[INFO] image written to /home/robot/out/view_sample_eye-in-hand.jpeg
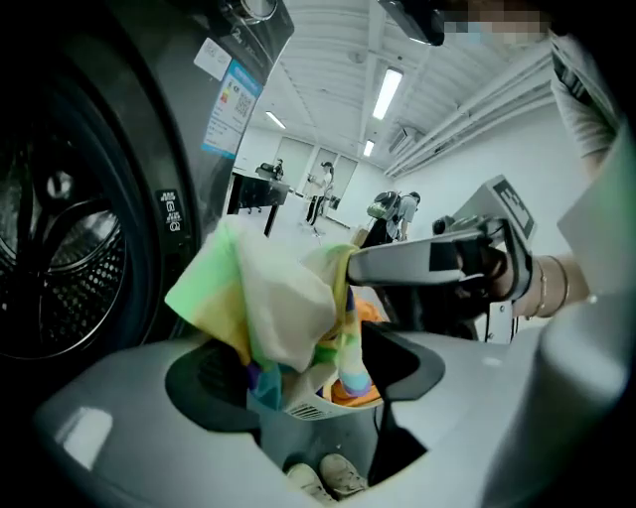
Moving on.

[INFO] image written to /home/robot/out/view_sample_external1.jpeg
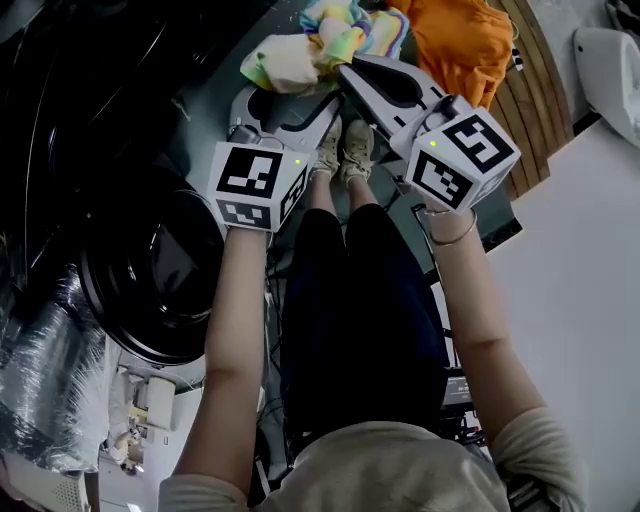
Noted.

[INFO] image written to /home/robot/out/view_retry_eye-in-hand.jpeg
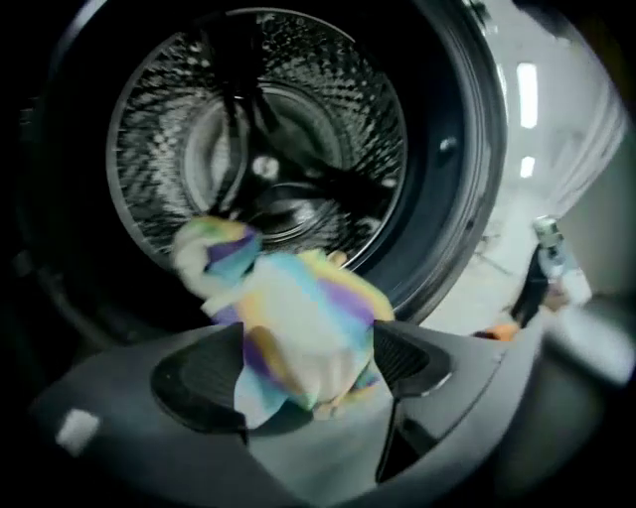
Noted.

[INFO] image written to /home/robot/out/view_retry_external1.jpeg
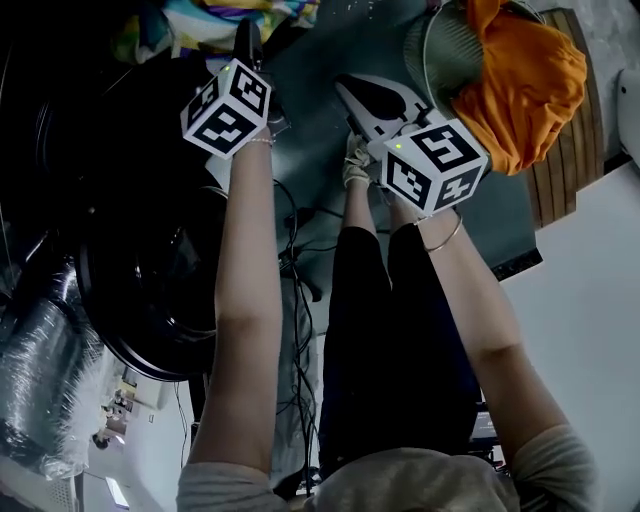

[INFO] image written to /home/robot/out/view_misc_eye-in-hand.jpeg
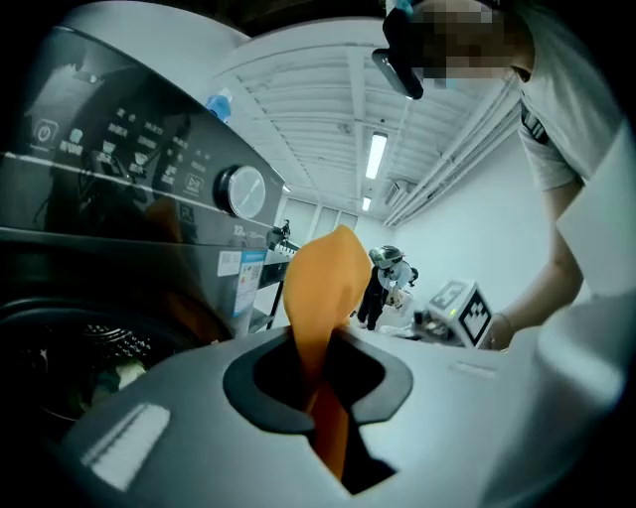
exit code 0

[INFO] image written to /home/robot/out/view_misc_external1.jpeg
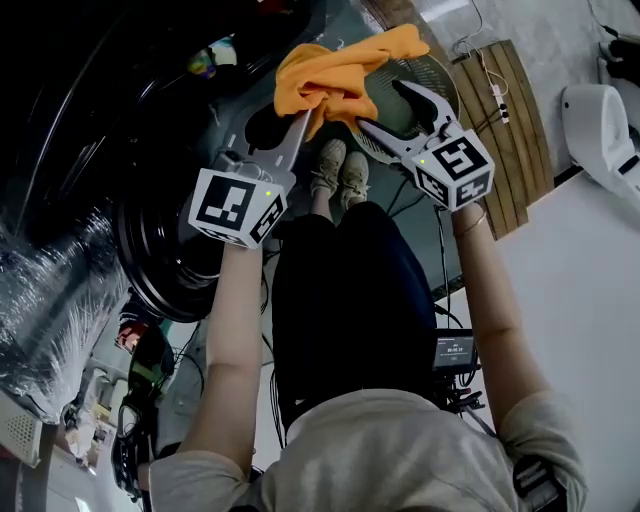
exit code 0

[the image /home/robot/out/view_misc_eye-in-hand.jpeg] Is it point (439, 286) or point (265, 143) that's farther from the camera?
point (265, 143)
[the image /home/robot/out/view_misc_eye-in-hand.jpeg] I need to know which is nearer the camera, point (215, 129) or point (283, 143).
point (215, 129)
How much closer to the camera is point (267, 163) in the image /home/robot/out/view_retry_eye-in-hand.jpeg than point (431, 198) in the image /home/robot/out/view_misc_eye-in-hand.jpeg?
6.0 feet
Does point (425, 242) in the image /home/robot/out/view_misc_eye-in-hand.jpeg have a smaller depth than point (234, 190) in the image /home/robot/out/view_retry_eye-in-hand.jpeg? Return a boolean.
false
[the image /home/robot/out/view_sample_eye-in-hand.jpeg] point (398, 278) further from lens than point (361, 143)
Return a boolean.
false
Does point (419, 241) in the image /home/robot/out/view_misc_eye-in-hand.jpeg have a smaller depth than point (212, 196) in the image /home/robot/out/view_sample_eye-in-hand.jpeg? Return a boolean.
false
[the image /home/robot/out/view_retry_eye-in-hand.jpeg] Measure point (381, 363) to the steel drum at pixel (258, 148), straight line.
1.7 feet
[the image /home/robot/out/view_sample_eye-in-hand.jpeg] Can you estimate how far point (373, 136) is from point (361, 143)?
1.9 feet
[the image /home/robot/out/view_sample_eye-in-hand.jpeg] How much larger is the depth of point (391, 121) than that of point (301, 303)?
6.5 feet
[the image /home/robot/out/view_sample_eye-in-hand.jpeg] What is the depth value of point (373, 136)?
9.5 feet
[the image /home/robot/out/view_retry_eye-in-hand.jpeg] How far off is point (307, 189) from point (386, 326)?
1.7 feet
